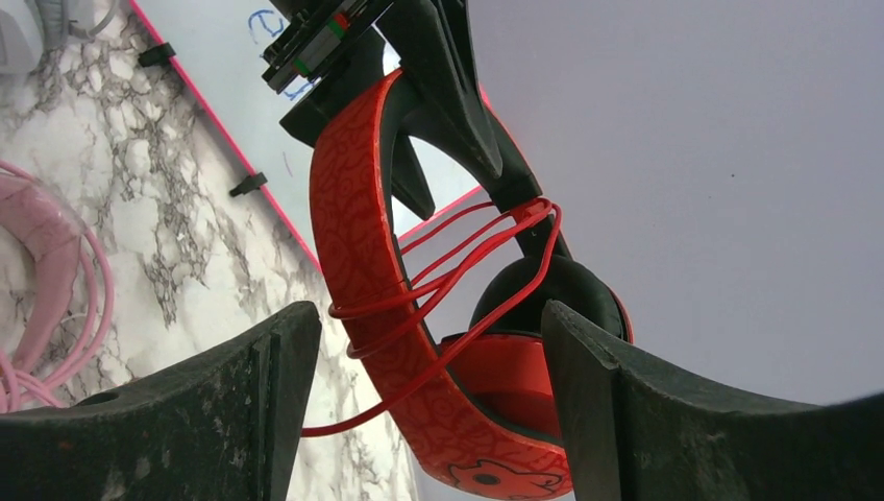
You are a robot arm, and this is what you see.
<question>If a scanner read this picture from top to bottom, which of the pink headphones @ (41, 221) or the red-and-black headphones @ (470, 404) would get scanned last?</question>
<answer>the red-and-black headphones</answer>
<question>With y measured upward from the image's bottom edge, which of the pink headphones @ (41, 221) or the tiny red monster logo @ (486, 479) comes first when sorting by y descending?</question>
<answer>the pink headphones</answer>
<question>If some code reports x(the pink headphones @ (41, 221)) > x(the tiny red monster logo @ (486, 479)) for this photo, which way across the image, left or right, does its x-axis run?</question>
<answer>left</answer>
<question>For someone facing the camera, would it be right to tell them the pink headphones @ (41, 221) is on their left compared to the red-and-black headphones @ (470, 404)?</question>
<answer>no</answer>
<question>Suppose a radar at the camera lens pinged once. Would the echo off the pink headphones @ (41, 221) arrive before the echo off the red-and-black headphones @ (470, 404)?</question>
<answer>no</answer>
